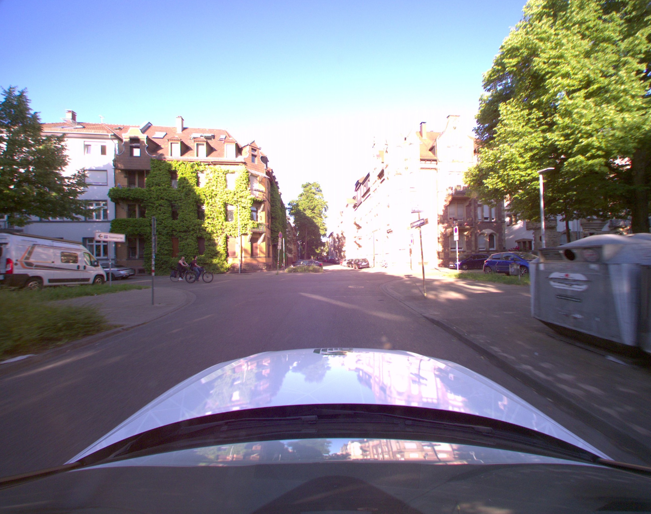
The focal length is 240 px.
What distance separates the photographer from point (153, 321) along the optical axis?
6119 mm

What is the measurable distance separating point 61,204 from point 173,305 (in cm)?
1382

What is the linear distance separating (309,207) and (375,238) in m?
18.4

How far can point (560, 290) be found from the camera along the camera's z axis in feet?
12.2

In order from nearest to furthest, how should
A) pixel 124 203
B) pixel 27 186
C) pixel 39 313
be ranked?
pixel 39 313
pixel 27 186
pixel 124 203

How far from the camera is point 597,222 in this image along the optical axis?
30292mm

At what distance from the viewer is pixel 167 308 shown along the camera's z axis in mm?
7809

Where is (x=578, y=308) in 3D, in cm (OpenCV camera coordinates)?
(352, 74, 346)

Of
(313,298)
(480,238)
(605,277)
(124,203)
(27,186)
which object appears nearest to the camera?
(605,277)

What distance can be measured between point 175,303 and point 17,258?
737cm

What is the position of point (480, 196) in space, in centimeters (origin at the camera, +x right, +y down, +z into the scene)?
(1101, -428, 1778)

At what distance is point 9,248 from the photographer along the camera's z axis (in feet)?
31.7

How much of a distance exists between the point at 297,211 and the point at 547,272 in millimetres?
44414

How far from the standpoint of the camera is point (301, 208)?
157 feet

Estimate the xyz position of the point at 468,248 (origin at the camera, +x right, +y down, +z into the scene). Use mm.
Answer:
(16117, -804, 28299)

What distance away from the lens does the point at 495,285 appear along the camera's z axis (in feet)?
32.6

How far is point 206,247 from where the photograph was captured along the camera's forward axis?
2470 cm

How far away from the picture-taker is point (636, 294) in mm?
2799

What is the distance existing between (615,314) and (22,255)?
57.8 feet

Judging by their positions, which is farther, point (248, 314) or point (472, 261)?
point (472, 261)

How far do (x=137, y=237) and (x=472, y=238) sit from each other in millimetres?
35941

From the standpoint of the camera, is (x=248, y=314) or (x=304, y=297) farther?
(x=304, y=297)

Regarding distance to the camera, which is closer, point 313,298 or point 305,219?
point 313,298
